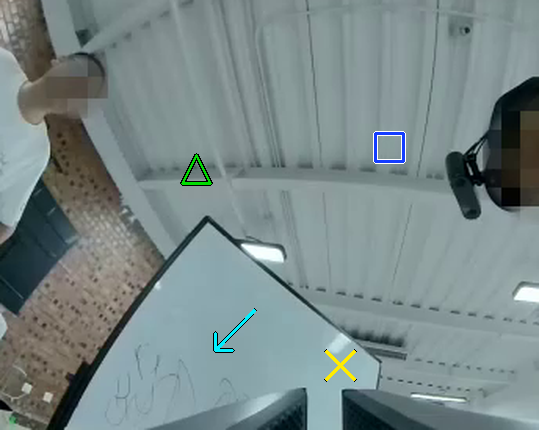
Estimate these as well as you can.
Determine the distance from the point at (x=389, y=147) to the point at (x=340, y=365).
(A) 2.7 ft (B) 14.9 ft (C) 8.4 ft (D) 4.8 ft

(D) 4.8 ft

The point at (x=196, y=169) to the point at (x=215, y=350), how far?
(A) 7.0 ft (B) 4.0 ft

(A) 7.0 ft

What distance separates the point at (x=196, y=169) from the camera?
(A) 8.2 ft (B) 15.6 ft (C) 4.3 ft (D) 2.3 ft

(A) 8.2 ft

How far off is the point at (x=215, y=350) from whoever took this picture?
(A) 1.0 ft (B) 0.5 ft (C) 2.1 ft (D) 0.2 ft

(C) 2.1 ft

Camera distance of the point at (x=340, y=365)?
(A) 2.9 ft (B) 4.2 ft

(A) 2.9 ft

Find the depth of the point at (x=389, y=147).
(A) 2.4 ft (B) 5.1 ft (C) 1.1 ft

(B) 5.1 ft

